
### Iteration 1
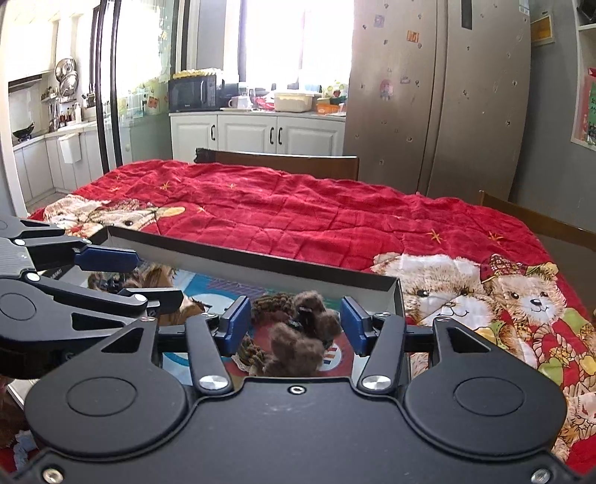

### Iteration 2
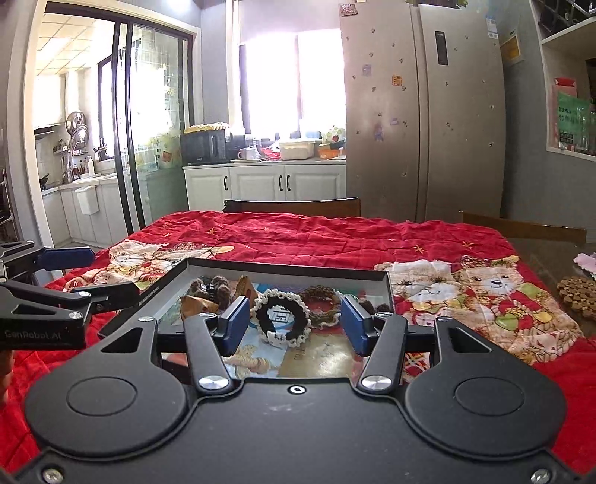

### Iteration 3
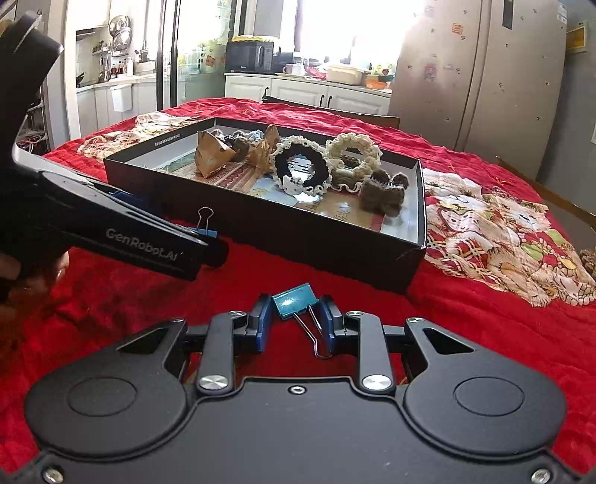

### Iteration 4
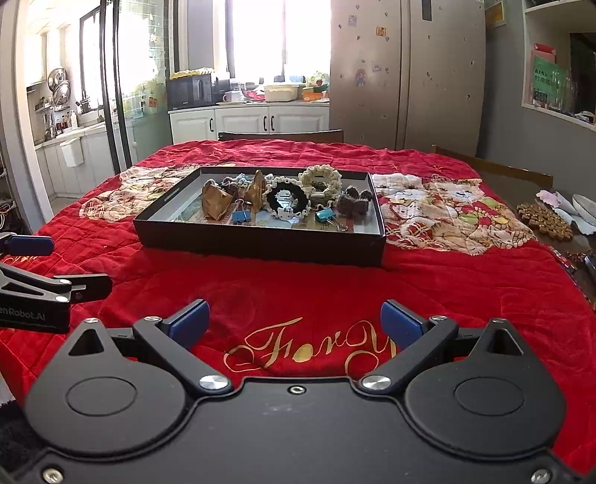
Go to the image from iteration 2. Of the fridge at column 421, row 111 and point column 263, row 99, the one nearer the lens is the fridge at column 421, row 111.
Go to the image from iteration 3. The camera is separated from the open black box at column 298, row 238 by 8 inches.
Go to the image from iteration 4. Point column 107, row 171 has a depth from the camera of 86 inches.
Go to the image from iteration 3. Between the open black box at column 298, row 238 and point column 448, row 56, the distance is 55 inches.
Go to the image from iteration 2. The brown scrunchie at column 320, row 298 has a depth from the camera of 14 inches.
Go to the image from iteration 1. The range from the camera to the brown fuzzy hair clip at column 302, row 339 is 5 inches.
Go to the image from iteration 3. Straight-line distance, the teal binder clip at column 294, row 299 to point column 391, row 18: 93 inches.
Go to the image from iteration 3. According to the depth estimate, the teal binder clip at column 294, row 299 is 6 inches from the camera.
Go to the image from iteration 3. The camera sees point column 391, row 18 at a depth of 62 inches.
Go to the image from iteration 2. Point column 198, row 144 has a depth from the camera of 81 inches.
